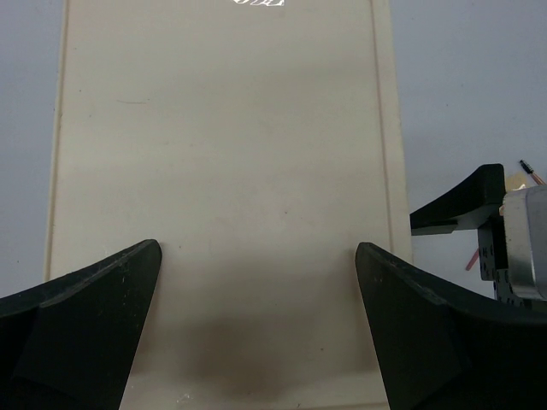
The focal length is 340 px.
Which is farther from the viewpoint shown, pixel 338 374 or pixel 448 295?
pixel 338 374

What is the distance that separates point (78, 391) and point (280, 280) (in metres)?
0.09

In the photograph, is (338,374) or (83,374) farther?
(338,374)

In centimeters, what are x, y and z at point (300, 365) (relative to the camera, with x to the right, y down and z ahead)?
(1.4, 6.9, 14.9)

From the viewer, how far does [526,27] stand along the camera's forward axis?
18.66 inches

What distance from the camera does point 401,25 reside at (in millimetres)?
455

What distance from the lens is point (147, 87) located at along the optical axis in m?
0.16

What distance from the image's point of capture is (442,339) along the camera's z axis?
0.08 m

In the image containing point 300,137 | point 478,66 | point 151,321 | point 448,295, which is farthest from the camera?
point 478,66

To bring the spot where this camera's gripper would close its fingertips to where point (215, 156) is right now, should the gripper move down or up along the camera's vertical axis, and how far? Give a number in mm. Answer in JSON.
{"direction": "up", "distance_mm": 43}

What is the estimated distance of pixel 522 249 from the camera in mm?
120

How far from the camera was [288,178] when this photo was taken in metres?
0.16

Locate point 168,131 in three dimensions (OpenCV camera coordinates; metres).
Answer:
(-0.048, -0.038, 0.159)

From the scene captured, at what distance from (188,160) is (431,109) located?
39.5 cm

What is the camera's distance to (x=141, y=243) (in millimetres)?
137

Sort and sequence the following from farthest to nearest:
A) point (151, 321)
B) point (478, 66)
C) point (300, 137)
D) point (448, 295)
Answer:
point (478, 66) → point (300, 137) → point (151, 321) → point (448, 295)

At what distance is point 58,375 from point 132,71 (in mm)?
136

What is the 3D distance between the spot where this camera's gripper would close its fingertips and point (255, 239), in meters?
0.008

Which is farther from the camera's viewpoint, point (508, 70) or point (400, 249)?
point (508, 70)

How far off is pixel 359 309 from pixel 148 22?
6.86 inches

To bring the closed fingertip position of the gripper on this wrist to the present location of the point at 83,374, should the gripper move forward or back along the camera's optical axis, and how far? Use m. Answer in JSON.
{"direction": "back", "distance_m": 0.060}

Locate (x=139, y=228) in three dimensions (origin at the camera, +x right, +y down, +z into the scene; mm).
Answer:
(-58, 8, 150)

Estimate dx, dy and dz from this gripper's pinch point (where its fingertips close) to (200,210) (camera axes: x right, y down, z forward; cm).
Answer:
(-2.6, -1.7, 0.6)

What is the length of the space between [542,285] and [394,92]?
0.360 feet

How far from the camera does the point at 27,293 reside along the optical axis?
85 millimetres

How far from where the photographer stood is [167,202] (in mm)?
153

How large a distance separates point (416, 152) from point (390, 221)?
308 millimetres
